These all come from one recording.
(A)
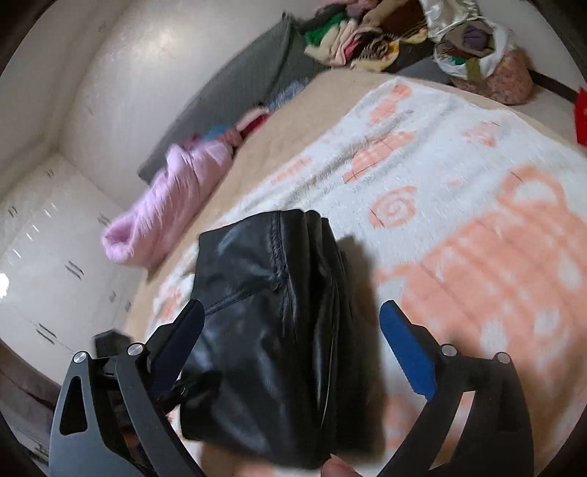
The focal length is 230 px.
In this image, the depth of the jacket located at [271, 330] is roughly 159mm.
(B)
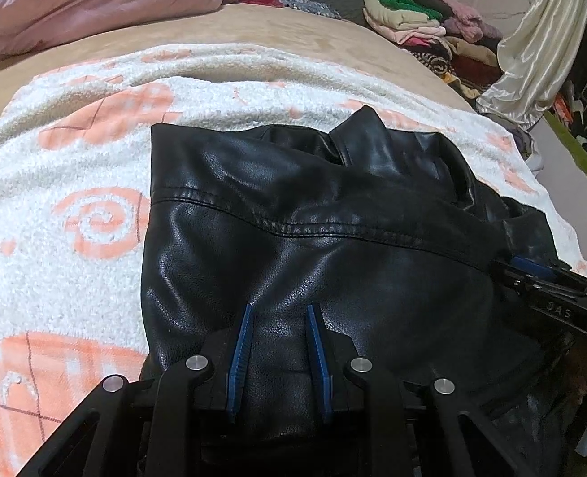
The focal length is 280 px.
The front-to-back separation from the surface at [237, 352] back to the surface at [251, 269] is 42mm.
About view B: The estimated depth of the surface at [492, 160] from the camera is 400mm.
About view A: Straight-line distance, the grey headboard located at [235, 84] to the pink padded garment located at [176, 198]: 1229mm.
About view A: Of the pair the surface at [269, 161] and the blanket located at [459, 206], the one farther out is the surface at [269, 161].
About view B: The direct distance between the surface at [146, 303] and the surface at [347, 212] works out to 109mm.
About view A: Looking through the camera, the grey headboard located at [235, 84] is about 1514mm away.
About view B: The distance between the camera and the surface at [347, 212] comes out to 146mm.
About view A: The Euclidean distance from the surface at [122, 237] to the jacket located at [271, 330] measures 1343mm.
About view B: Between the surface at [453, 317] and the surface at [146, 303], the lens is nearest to the surface at [146, 303].
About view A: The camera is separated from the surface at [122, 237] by 1060mm.
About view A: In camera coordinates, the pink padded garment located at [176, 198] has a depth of 981mm.
